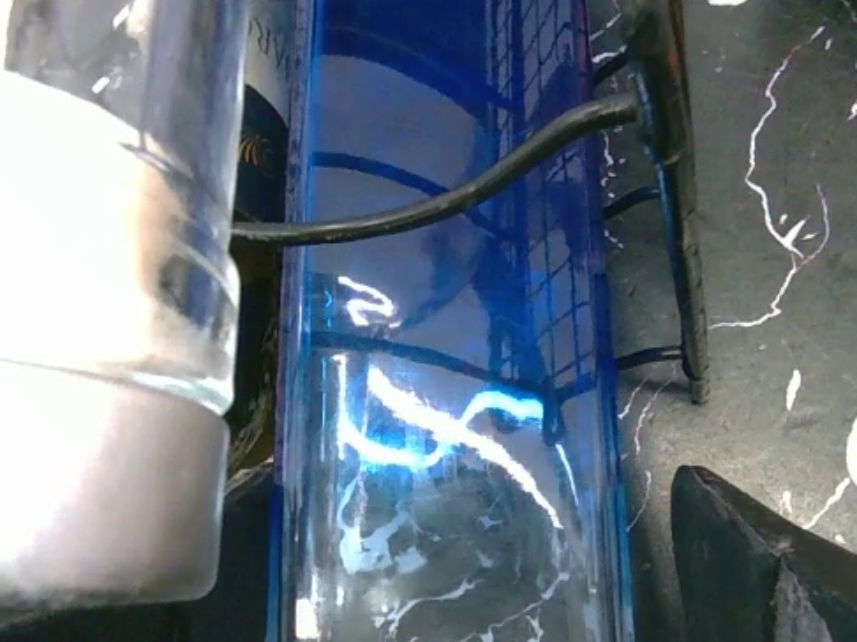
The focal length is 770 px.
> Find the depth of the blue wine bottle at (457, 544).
~5.7 in.
